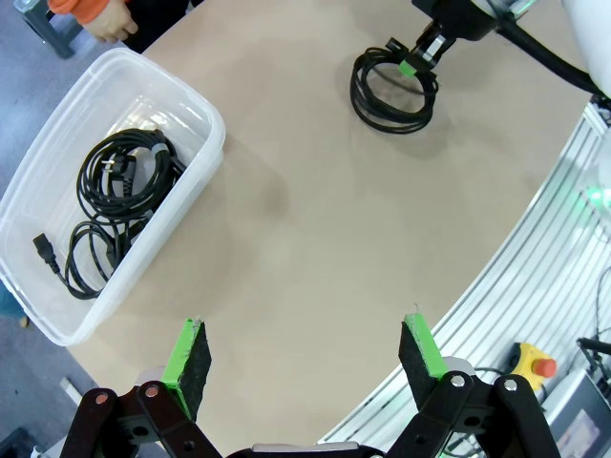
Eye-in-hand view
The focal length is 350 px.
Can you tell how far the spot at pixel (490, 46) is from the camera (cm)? Depth: 46.6 centimeters.
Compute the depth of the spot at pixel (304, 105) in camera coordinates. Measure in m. Close to 0.454 meters.
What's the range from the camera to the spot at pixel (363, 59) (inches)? Maybe 17.2 inches.
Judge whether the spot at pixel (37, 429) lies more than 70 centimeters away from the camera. yes
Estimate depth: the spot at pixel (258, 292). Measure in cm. About 44.1 centimeters.
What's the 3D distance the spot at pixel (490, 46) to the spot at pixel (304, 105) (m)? They're about 0.347 meters apart.
